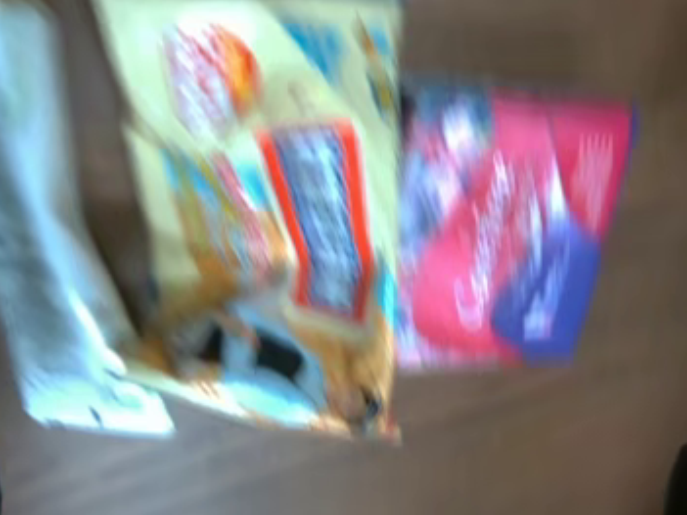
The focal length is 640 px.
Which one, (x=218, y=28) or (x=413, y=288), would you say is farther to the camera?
(x=413, y=288)

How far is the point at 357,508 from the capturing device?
39.4 cm

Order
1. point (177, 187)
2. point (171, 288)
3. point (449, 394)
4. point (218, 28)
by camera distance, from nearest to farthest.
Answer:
point (218, 28) < point (177, 187) < point (171, 288) < point (449, 394)

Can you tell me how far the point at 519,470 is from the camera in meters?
0.433

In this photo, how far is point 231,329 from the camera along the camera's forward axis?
0.268 metres

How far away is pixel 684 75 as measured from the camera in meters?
0.368

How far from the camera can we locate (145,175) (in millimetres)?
269

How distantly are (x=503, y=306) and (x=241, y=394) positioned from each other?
0.428 feet

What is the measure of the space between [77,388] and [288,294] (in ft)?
0.335

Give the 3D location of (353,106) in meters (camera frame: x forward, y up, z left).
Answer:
(0.251, 0.059, -0.004)

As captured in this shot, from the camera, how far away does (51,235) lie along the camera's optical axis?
23.2 cm

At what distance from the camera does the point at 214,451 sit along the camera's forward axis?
0.345 m

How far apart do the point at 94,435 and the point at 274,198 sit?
15.9 cm

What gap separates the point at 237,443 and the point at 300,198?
0.520 feet

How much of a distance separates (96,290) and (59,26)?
0.108m

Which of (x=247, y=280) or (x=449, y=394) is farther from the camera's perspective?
(x=449, y=394)

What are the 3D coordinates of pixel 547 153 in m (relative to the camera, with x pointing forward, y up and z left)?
(0.282, 0.046, -0.089)

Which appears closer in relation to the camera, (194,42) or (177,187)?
(194,42)

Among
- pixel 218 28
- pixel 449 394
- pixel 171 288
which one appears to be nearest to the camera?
pixel 218 28

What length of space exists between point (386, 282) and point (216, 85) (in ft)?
0.338

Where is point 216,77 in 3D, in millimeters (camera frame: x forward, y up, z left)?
(247, 71, 50)

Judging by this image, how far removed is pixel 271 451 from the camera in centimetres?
35.8

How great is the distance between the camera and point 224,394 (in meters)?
0.251
